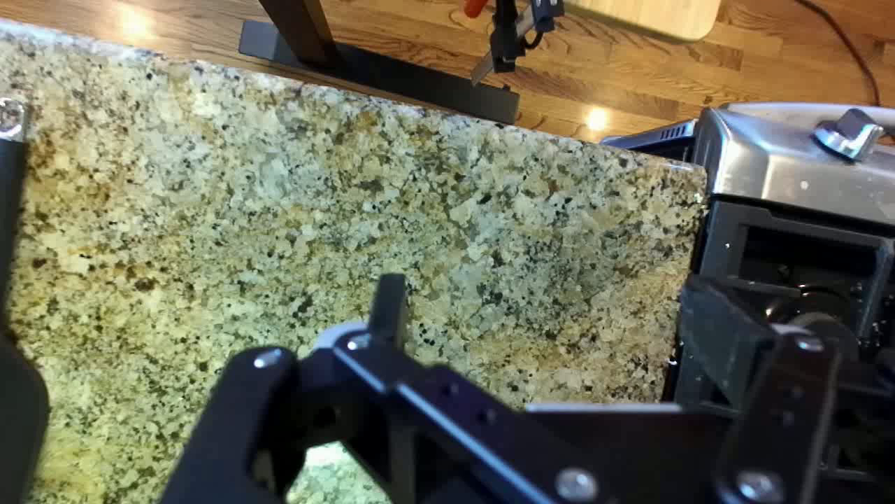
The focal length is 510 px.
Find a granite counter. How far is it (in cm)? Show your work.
Pixel: (349, 210)
Endpoints: (15, 265), (687, 265)
Span in pixels = 687 - 15 = 672 px
Physical span ~ 56.7 cm
Distance = focal length * physical span / span in pixels = 510 * 56.7 / 672 = 43.0 cm
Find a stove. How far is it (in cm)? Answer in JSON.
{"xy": [804, 175], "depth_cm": 50.1}
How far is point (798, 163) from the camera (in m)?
0.50
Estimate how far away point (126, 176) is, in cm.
40.8
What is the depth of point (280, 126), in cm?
41.4
